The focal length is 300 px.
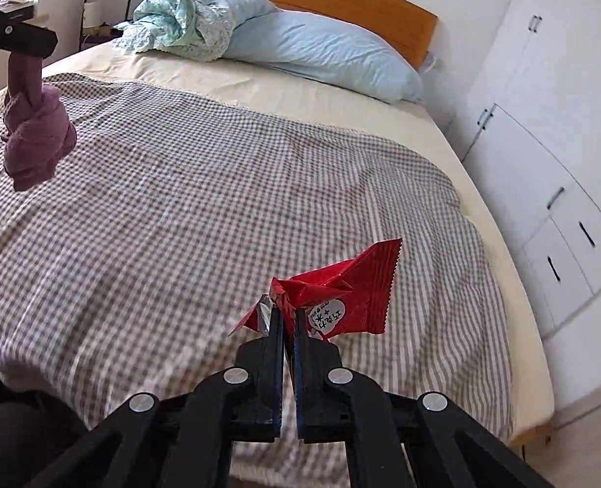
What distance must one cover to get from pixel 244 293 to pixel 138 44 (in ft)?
3.83

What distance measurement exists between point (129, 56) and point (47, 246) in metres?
1.01

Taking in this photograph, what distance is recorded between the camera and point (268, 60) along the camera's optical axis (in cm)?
110.9

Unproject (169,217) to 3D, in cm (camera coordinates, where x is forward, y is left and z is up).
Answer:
(43.8, 20.2, 4.1)

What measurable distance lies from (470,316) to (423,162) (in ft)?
1.51

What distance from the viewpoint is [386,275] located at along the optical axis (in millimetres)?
146

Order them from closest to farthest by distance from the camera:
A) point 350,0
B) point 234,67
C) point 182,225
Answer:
point 182,225
point 234,67
point 350,0

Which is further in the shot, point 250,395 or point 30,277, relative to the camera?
point 30,277

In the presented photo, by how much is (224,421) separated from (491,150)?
182.8 cm

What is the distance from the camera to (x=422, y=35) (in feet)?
4.74

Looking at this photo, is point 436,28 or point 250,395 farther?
point 436,28

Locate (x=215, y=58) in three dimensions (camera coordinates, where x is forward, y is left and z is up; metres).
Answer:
(1.038, 0.342, 0.759)

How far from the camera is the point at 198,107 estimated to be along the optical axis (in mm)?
716

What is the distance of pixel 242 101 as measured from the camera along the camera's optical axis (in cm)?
81.2

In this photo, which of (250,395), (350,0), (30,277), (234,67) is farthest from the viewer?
(350,0)

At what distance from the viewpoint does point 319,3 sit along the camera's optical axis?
138.1 centimetres

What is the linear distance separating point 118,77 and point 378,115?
0.95m

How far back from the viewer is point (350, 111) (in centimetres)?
100.7

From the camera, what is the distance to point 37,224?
316 mm

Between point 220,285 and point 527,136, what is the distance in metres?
1.54

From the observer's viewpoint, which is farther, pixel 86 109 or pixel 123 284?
pixel 86 109

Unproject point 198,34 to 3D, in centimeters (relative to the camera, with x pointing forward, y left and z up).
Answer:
(89.2, 37.3, 78.6)

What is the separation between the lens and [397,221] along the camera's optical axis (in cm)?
60.4
